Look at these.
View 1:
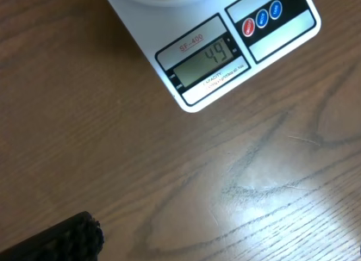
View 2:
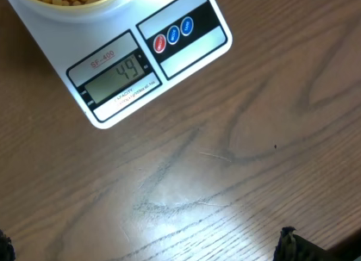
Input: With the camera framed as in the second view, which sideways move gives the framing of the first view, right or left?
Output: left
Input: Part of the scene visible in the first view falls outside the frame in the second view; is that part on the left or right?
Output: left
